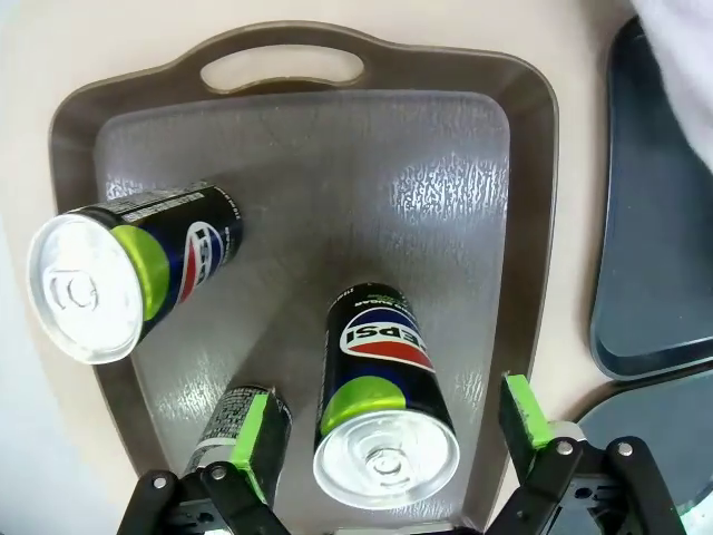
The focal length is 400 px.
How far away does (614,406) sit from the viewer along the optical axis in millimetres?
279

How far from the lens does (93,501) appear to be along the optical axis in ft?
1.06

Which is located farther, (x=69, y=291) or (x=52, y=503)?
(x=52, y=503)

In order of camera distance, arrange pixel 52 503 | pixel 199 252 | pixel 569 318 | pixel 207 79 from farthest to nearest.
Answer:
pixel 52 503 > pixel 569 318 > pixel 207 79 > pixel 199 252

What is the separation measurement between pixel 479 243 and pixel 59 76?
0.938ft

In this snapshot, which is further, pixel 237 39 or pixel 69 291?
pixel 237 39

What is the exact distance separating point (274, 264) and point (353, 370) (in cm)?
10.3

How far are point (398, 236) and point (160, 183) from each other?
141 mm

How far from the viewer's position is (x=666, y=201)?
0.711 ft

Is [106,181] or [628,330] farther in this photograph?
[628,330]

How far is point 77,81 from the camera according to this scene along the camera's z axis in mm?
180

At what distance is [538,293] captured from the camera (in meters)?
0.21

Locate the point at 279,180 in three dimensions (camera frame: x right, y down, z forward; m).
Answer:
(-0.046, -0.059, 0.210)

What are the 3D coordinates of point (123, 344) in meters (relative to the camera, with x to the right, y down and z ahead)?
(-0.079, 0.019, 0.115)

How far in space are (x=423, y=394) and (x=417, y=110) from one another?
0.478 feet

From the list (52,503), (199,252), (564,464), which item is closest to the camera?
(564,464)

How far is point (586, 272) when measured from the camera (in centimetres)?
23.8

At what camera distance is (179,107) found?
0.632ft

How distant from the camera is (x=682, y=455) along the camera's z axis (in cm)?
32.3

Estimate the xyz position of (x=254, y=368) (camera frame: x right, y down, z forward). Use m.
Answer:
(-0.072, 0.053, 0.253)

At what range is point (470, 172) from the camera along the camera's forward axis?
211mm

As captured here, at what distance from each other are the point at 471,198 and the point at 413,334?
89 millimetres

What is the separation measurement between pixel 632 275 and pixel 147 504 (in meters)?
0.29
